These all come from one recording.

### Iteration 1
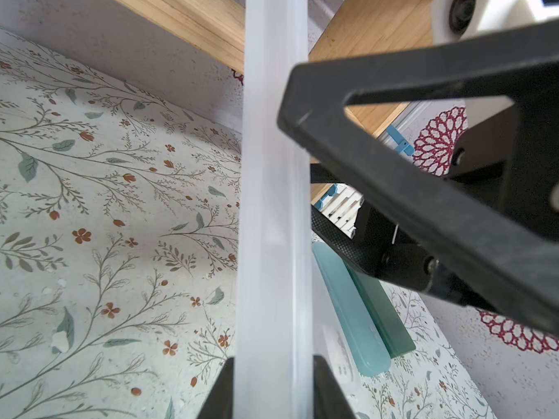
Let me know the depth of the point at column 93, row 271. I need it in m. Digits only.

0.255


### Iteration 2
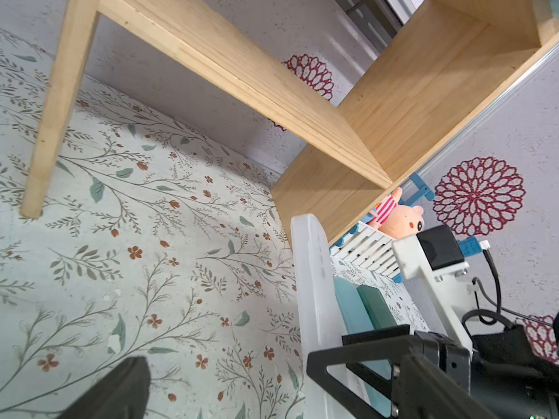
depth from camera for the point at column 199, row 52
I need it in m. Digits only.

0.211

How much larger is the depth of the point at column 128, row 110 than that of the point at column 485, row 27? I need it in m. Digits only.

0.120


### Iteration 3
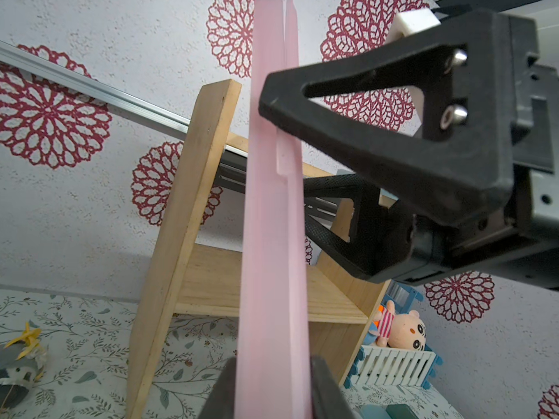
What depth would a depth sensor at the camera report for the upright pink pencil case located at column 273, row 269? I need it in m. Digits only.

0.081

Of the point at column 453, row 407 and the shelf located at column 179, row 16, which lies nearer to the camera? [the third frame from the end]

shelf located at column 179, row 16


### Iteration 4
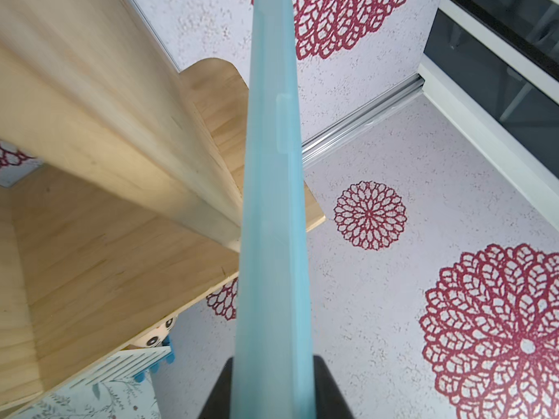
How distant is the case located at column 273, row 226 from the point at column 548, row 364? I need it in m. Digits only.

0.742

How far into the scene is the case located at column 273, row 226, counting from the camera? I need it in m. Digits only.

0.081

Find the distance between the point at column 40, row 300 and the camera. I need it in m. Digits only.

0.244

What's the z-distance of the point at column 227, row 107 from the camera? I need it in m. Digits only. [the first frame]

0.628

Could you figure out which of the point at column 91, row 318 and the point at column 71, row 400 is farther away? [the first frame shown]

point at column 91, row 318


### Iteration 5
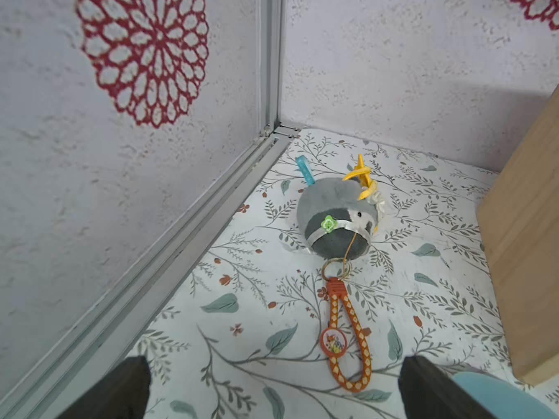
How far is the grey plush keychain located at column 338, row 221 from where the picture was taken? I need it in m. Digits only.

0.273

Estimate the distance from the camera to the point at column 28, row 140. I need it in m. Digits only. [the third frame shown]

0.542

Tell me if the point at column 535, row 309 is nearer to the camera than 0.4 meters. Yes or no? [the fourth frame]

no

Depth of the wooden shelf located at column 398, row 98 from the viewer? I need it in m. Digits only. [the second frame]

0.429

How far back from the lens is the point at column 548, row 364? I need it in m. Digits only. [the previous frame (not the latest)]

0.526

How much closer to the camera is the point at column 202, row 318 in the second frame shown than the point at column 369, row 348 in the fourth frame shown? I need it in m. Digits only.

0.287

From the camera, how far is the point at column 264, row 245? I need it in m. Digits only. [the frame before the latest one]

0.079

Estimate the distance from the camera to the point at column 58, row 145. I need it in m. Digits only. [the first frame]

0.312

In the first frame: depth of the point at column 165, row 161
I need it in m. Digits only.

0.403

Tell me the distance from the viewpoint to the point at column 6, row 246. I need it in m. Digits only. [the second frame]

0.242

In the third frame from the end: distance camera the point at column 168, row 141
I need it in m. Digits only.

0.631

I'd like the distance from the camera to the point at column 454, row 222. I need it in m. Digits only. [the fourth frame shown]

0.642

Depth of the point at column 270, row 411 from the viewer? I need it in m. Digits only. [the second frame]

0.299

